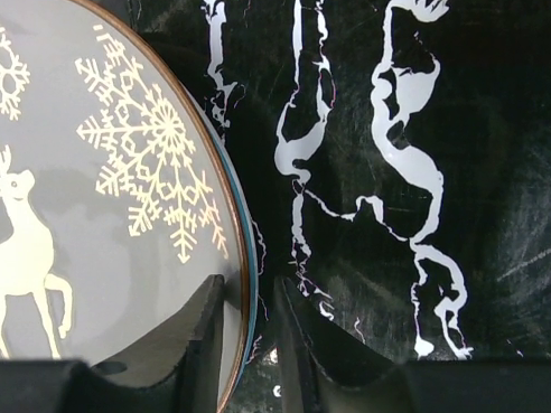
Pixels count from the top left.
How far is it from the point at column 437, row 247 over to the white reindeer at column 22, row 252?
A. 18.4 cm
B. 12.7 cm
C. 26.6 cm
A.
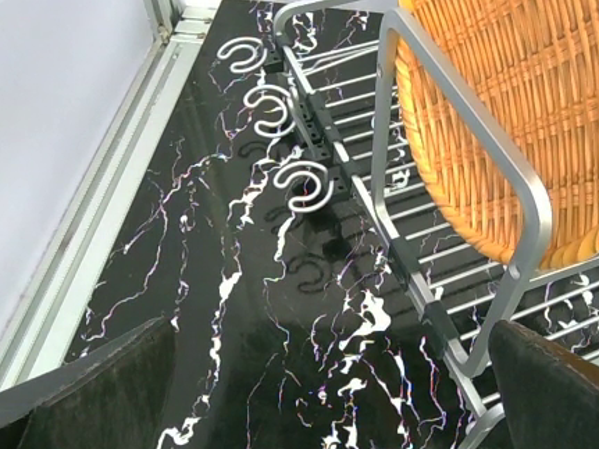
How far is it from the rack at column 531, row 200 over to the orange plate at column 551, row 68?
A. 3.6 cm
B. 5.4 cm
B.
